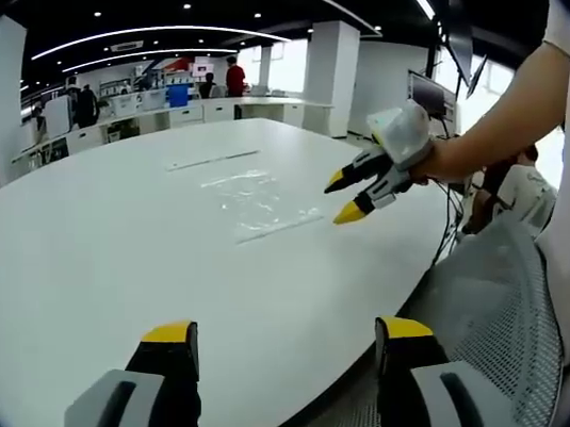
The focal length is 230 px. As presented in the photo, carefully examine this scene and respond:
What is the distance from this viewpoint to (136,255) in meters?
0.272

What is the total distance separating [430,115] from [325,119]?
145.13 inches

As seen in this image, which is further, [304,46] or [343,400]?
[304,46]

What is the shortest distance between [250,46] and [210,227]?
771.6cm

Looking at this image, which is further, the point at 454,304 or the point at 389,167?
the point at 389,167

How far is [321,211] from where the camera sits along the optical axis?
421mm

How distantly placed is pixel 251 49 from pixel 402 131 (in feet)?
25.163

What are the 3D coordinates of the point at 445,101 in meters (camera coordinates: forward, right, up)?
(0.746, 0.738, 0.518)

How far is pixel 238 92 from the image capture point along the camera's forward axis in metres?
3.907

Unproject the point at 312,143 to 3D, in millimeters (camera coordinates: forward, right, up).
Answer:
(864, 110, 280)

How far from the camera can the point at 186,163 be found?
1.899ft

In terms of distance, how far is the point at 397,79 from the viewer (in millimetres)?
3789

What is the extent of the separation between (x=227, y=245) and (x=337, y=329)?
0.189 metres

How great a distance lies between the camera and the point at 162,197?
0.414 meters

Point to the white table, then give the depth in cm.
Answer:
(97, 249), 26.3 cm

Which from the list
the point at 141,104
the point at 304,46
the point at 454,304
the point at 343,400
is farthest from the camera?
the point at 304,46

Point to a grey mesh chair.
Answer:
(491, 313)

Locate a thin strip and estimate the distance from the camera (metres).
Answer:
[212, 160], 0.611 metres

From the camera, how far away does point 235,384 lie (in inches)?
6.08

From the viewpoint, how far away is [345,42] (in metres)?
3.450
